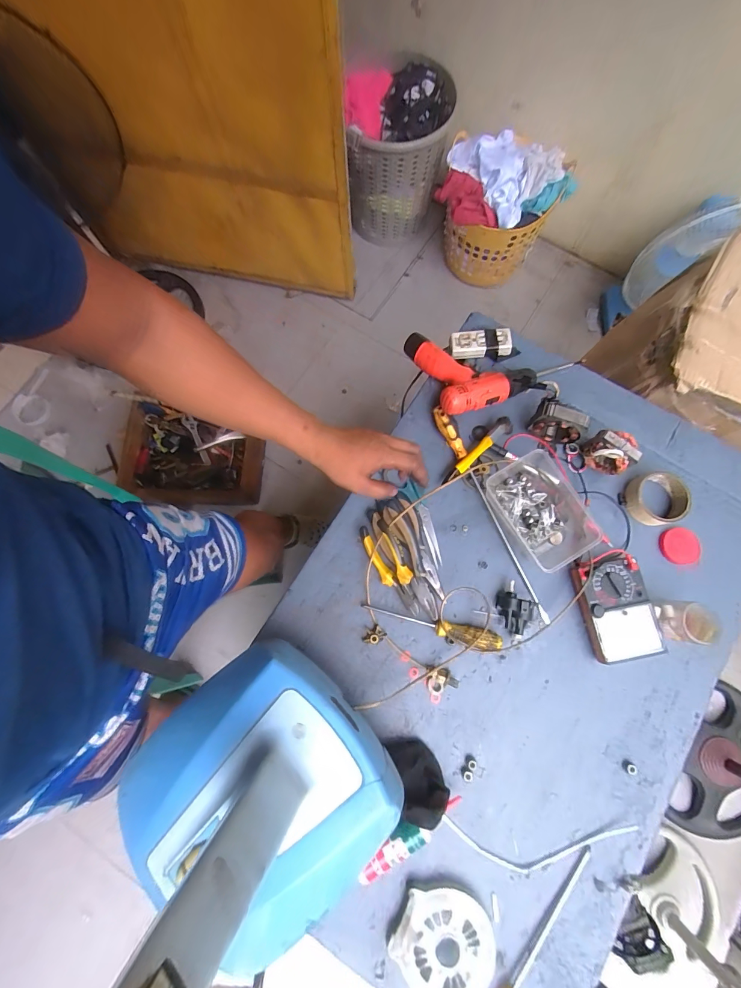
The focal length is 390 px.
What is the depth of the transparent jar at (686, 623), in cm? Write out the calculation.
Edges: (655, 616), (718, 626)
Actual size parallel to the image plane ~ 9.6 cm
Apparent size = sqrt((718 - 655)**2 + (626 - 616)**2) = 64 px
Distance = focal length * actual size / apparent size = 390 * 9.6 / 64 = 58.5 cm
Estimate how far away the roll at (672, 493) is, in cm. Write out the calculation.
Edges: (622, 499), (691, 499)
Actual size parallel to the image plane ~ 11.6 cm
Apparent size = 691 - 622 = 69 px
Distance = focal length * actual size / apparent size = 390 * 11.6 / 69 = 65.6 cm
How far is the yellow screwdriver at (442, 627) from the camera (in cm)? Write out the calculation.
Edges: (364, 607), (503, 642)
Actual size parallel to the image plane ~ 22.4 cm
Apparent size = sqrt((503 - 364)**2 + (642 - 607)**2) = 143 px
Distance = focal length * actual size / apparent size = 390 * 22.4 / 143 = 61.1 cm
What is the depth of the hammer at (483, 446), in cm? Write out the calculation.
Edges: (454, 474), (509, 420)
Actual size parallel to the image plane ~ 13.3 cm
Apparent size = sqrt((509 - 454)**2 + (474 - 420)**2) = 77 px
Distance = focal length * actual size / apparent size = 390 * 13.3 / 77 = 67.4 cm
